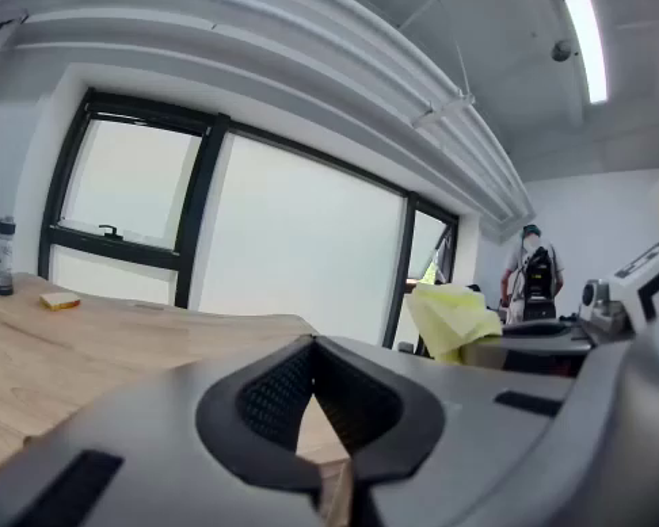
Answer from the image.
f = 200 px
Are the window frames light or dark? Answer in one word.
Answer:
Dark
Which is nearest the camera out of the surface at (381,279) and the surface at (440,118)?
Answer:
I'd say the surface at (440,118).
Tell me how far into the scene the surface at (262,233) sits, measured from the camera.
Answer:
That's 1245mm.
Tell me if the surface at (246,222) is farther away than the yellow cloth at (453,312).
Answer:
Yes
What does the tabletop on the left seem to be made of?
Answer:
Light wood or wood laminate
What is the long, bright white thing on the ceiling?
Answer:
It is a ceiling light.
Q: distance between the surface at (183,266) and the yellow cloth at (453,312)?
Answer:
My estimate is 1192mm.
